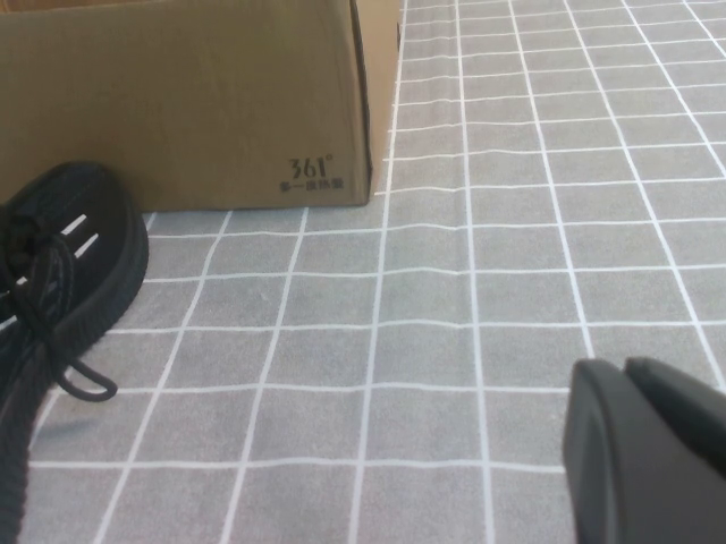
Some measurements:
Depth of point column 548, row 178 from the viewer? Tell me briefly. From the viewpoint of this photo, point column 548, row 178 is 41.3 cm away.
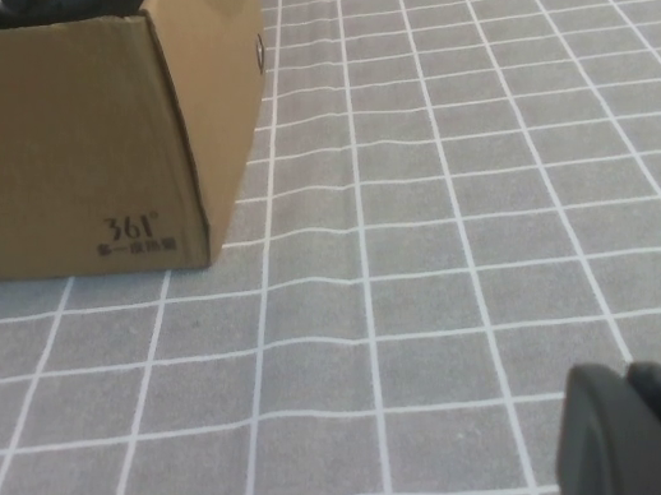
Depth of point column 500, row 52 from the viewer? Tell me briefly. From the viewpoint of this photo, point column 500, row 52 is 52.7 cm away.
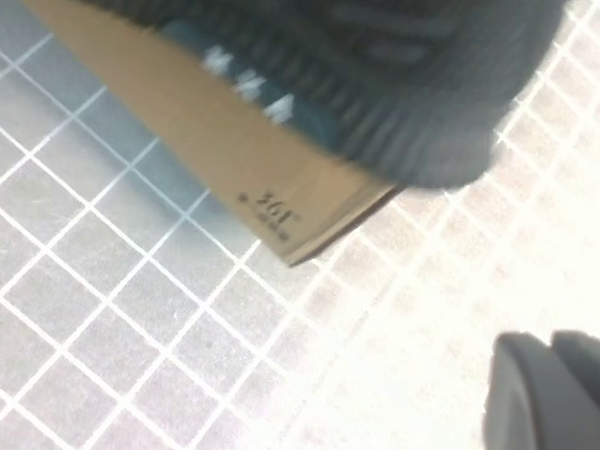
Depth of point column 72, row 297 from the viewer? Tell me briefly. From the viewpoint of this photo, point column 72, row 297 is 44.1 cm away.
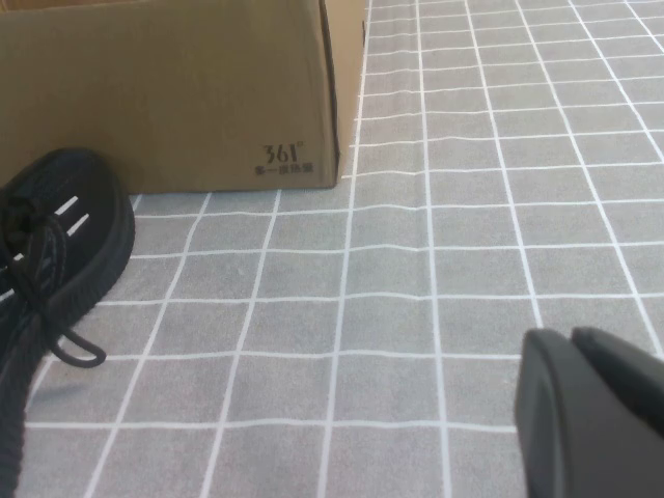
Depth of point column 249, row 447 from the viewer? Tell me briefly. From the viewpoint of this photo, point column 249, row 447 is 26.5 cm away.
